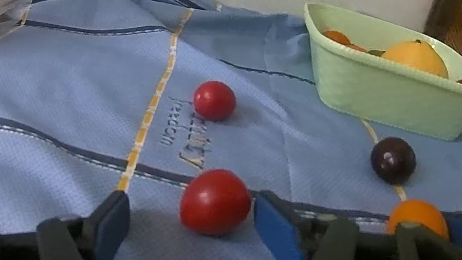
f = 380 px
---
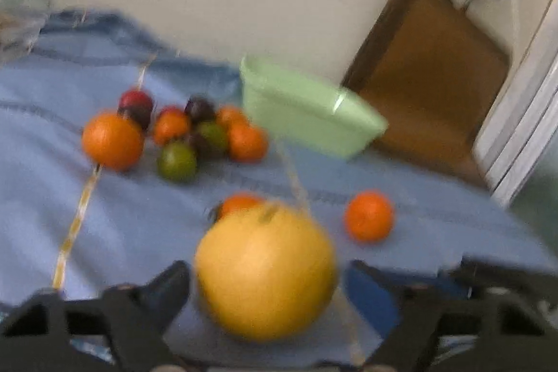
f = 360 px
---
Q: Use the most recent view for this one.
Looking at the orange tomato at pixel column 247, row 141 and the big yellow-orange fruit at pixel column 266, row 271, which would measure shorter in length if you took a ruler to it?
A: orange tomato
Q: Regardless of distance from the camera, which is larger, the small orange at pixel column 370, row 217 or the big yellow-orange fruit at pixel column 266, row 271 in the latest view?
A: big yellow-orange fruit
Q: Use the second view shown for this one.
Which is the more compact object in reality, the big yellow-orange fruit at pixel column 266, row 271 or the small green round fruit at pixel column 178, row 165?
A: small green round fruit
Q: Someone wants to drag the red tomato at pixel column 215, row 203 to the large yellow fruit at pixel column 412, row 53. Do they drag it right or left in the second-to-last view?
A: right
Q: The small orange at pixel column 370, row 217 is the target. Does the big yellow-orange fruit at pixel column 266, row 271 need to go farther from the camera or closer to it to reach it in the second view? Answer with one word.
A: farther
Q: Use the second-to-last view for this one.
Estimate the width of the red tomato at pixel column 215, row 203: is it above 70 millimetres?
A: No
